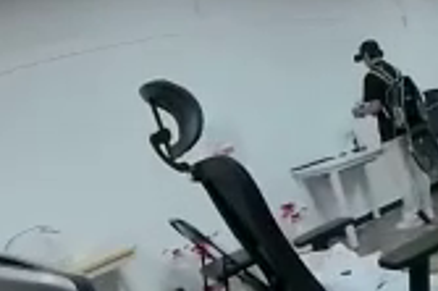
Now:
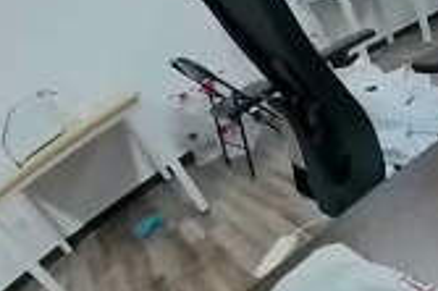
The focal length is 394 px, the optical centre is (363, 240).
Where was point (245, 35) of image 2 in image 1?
[235, 219]
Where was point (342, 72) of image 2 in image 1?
[319, 257]
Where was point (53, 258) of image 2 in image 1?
out of view
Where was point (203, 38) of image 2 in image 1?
[201, 206]
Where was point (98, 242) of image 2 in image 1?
out of view
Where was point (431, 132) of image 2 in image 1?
out of view
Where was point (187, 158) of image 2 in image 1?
out of view
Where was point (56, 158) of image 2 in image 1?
out of view
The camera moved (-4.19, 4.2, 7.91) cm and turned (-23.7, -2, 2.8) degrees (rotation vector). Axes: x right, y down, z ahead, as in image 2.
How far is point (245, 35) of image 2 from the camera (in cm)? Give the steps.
In image 1: (235, 219)
Lens distortion: too large to triangulate
Estimated depth ≈ 92.0 cm
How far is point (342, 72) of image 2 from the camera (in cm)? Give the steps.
In image 1: (319, 257)
Lens distortion: too large to triangulate
Estimated depth ≈ 121.3 cm
